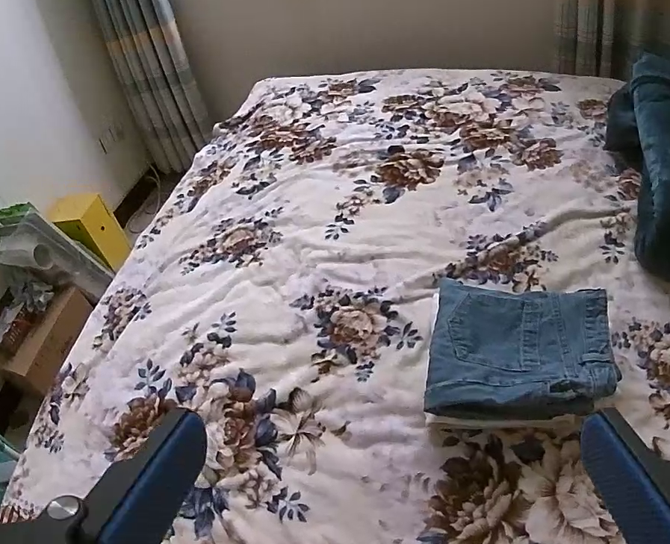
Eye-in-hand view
> How far into the scene is point (84, 153), counting from the camera in centimetres? Return JSON.
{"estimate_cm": 187}
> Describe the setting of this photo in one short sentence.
It is a bedroom with a large bed.
> Work out how far the spot @ (519, 352) is from the camera's viewpoint. Report lengths in centimetres. Return JSON.
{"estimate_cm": 63}
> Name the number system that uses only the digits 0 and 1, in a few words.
The binary system
> What distance separates the floral bedspread @ (314, 248) from the camera in centimetres? Return JSON.
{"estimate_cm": 96}
> How long would a straight line from the floral bedspread @ (314, 248) to the spot @ (519, 352) be in centimetres? Return JSON.
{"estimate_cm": 49}
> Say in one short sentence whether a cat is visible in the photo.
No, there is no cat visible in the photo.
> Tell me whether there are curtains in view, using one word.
Yes
